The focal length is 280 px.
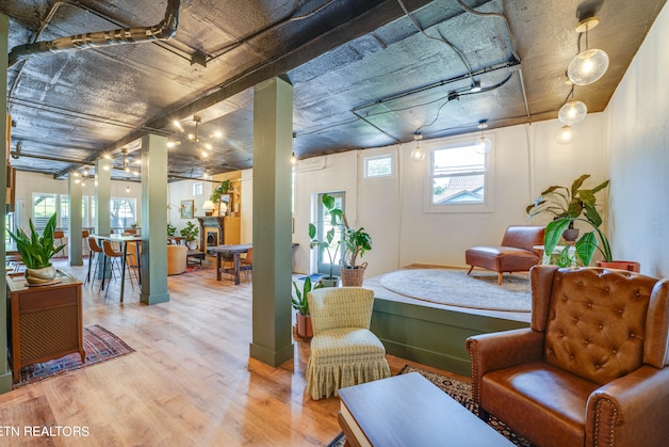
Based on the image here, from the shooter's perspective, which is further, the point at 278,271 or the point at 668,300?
the point at 278,271

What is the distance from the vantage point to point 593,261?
4.01 metres

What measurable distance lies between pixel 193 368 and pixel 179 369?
12 cm

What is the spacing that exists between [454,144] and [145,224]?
535 cm

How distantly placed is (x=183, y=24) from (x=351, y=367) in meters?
2.97

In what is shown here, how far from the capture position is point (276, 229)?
2.60m

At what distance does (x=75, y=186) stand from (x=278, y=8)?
8.94 metres

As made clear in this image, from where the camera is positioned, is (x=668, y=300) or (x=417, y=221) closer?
(x=668, y=300)

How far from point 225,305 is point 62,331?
2.03 metres

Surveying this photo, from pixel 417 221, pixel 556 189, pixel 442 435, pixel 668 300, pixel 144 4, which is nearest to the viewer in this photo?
pixel 442 435

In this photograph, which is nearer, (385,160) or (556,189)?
(556,189)

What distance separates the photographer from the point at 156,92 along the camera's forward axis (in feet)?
11.0

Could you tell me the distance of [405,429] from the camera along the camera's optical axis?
1.15 metres

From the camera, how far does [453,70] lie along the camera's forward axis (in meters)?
2.88

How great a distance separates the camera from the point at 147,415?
6.24 ft

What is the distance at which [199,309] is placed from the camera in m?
4.15

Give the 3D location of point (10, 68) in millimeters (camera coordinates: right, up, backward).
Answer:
(-3262, 1552, -2807)

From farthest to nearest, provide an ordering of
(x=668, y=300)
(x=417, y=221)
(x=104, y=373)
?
(x=417, y=221), (x=104, y=373), (x=668, y=300)

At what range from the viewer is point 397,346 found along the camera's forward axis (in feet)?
9.02

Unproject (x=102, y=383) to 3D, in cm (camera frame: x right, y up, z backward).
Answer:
(-190, -131, -228)

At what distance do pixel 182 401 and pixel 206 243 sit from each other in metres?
7.32

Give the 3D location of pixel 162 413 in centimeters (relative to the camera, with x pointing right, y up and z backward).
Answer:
(-119, -131, -192)

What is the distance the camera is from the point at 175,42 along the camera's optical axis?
8.01 ft
